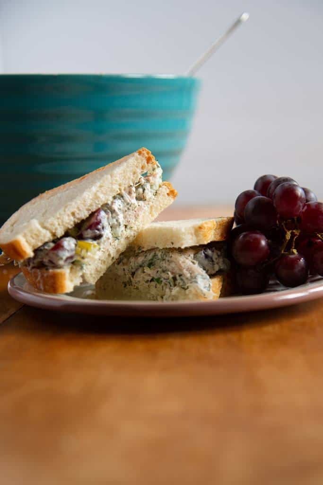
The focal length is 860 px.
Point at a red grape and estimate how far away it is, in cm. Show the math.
Location: (250, 248)
Edge pixels: (234, 258), (266, 239)
Apparent span = sqrt((266 - 234)**2 + (258 - 239)**2) = 37 px
Actual span ~ 2.3 cm
Distance from the camera = focal length * actual span / apparent span = 860 * 2.3 / 37 = 53.5 cm
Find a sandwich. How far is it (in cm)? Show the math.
Location: (172, 263)
Edge pixels: (95, 286), (226, 247)
Apparent span = sqrt((226 - 95)**2 + (286 - 247)**2) = 137 px
Actual span ~ 8.3 cm
Distance from the camera = focal length * actual span / apparent span = 860 * 8.3 / 137 = 52.1 cm
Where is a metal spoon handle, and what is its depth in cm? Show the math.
Location: (217, 44)
Edge pixels: (187, 75), (247, 13)
Apparent span = sqrt((247 - 187)**2 + (75 - 13)**2) = 86 px
Actual span ~ 7.1 cm
Distance from the camera = focal length * actual span / apparent span = 860 * 7.1 / 86 = 71.0 cm
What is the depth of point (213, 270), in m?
0.536
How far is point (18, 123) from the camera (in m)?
0.642
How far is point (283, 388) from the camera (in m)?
0.411
